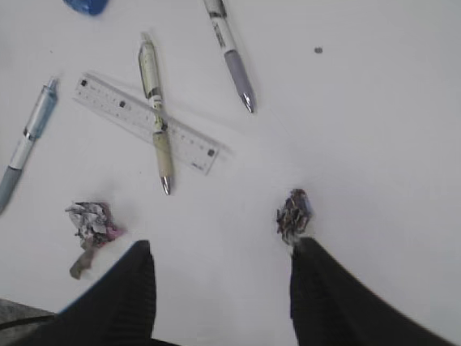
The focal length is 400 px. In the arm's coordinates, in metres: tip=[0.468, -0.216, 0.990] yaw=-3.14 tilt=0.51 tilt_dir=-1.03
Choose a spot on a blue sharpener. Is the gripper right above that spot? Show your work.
Blue sharpener: at (87, 0)
Spot straight below the gripper: (285, 201)
Error right in the image ≈ -0.181 m
Error up in the image ≈ 0.180 m
Image right, in the arm's axes = (cos(yaw), sin(yaw)) = (cos(-3.14), sin(-3.14)) = (-1.000, -0.002)
Image up, in the arm's axes = (-sin(yaw), cos(yaw)) = (0.002, -1.000)
Move = error right * image right + error up * image up = -0.181 * (-1.000, -0.002) + 0.180 * (0.002, -1.000) = (0.181, -0.180) m
Target = tip + move = (0.468, -0.216) + (0.181, -0.180) = (0.649, -0.396) m
Distance to move = sqrt(0.181^2 + (-0.180)^2) = 0.255 m
Lined up (within 0.02 m)? 0.255 >= 0.02, so no
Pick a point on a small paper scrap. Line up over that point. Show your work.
Small paper scrap: at (91, 219)
Spot straight below the gripper: (285, 201)
Error right in the image ≈ -0.168 m
Error up in the image ≈ -0.018 m
Image right, in the arm's axes = (cos(yaw), sin(yaw)) = (cos(-3.14), sin(-3.14)) = (-1.000, -0.002)
Image up, in the arm's axes = (-sin(yaw), cos(yaw)) = (0.002, -1.000)
Move = error right * image right + error up * image up = -0.168 * (-1.000, -0.002) + (-0.018) * (0.002, -1.000) = (0.168, 0.018) m
Target = tip + move = (0.468, -0.216) + (0.168, 0.018) = (0.636, -0.198) m
Distance to move = sqrt(0.168^2 + 0.018^2) = 0.169 m
Already lined up (within 0.02 m)? 0.169 >= 0.02, so no
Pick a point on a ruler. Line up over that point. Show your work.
Ruler: at (194, 149)
Spot straight below the gripper: (285, 201)
Error right in the image ≈ -0.073 m
Error up in the image ≈ 0.042 m
Image right, in the arm's axes = (cos(yaw), sin(yaw)) = (cos(-3.14), sin(-3.14)) = (-1.000, -0.002)
Image up, in the arm's axes = (-sin(yaw), cos(yaw)) = (0.002, -1.000)
Move = error right * image right + error up * image up = -0.073 * (-1.000, -0.002) + 0.042 * (0.002, -1.000) = (0.073, -0.042) m
Target = tip + move = (0.468, -0.216) + (0.073, -0.042) = (0.541, -0.258) m
Distance to move = sqrt(0.073^2 + (-0.042)^2) = 0.084 m
Already lined up (within 0.02 m)? 0.084 >= 0.02, so no
